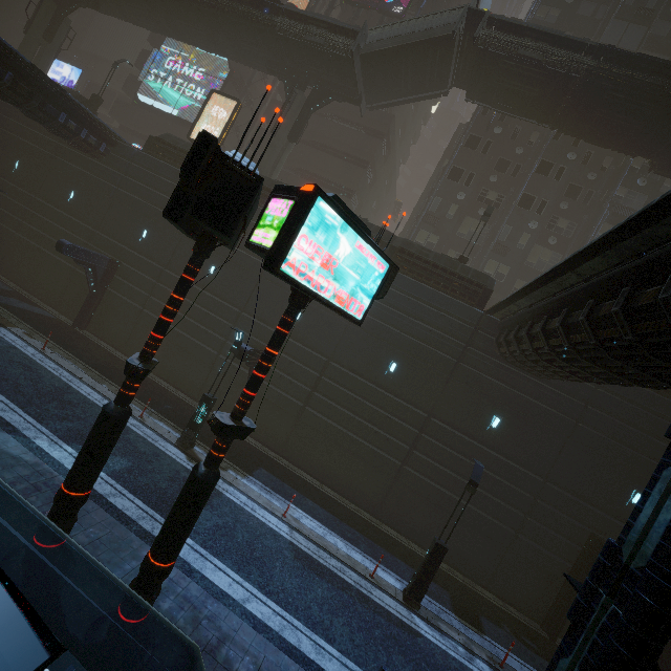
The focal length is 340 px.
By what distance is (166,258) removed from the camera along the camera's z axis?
2112cm

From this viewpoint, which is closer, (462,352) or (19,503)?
(19,503)

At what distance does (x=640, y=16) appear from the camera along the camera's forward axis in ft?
85.4

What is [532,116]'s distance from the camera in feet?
73.0

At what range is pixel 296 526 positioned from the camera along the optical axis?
13.1 metres

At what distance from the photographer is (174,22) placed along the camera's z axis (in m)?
26.8

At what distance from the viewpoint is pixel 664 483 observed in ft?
14.9

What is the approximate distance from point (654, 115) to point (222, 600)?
29498mm

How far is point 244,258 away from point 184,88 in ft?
89.5

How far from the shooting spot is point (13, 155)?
79.8 feet

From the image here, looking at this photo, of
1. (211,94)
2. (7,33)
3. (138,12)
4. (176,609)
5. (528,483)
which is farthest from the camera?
(7,33)

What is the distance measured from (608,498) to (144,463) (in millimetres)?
20048

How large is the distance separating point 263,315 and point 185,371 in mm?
5946

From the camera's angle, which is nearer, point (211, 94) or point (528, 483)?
point (528, 483)

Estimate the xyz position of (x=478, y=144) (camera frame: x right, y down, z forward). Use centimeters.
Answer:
(1187, -1587, 2783)

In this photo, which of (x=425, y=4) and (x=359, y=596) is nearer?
(x=359, y=596)

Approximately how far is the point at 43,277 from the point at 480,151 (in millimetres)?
34089

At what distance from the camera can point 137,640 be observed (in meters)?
6.63

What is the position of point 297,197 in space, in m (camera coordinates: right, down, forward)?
(-0.61, -2.21, 5.37)

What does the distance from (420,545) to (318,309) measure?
1332 cm

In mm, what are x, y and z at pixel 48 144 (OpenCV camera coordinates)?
(-20085, -13402, 23500)

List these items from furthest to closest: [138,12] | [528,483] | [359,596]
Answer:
[138,12]
[528,483]
[359,596]

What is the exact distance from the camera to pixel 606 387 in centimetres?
1574
